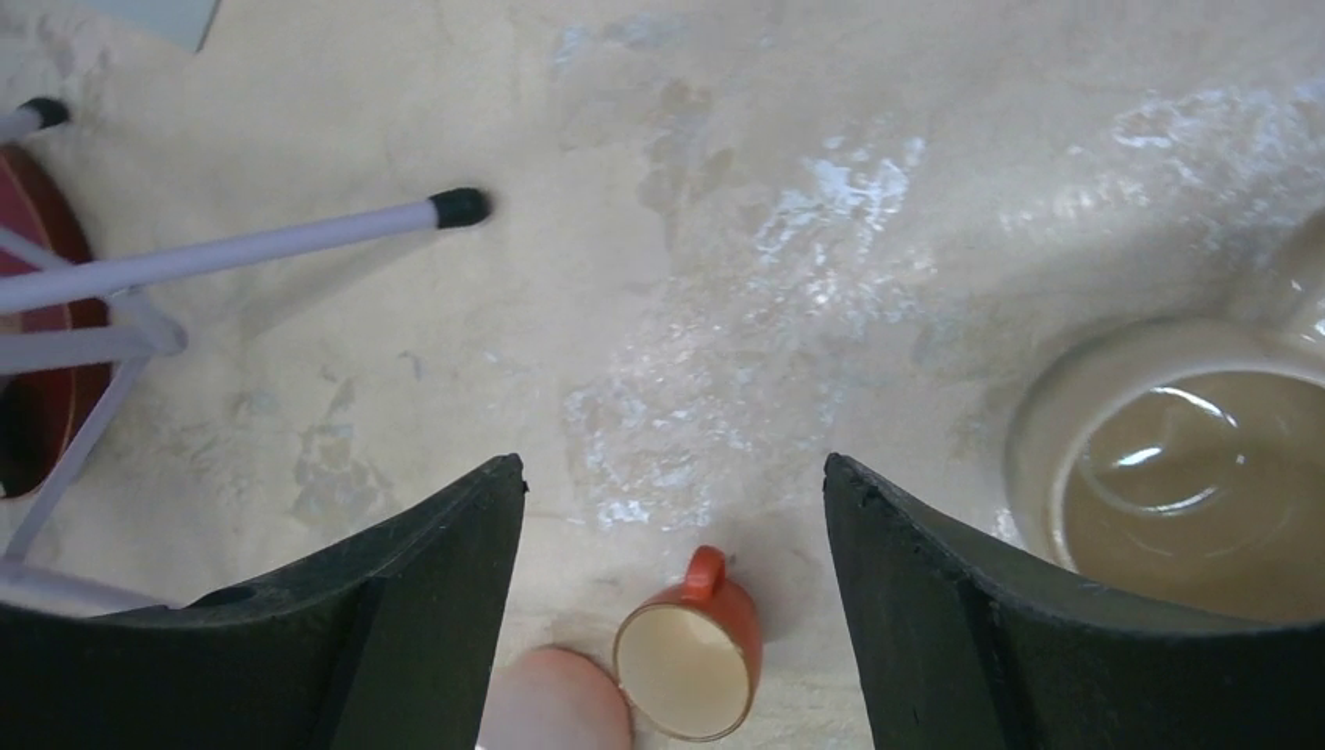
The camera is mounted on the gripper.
1. Sweeping your gaze down the frame from its upper edge, which would you notice first, the beige glazed ceramic mug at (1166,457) or the orange cup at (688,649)? Answer in JSON.
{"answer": "the beige glazed ceramic mug"}
2. If the arm swaps the places of the beige glazed ceramic mug and the orange cup, which way does the orange cup travel in the image, right or left? Answer in JSON.
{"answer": "right"}
3. If the beige glazed ceramic mug is handed over to where the orange cup sits, which way does it travel in the image, right or left? Answer in JSON.
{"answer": "left"}
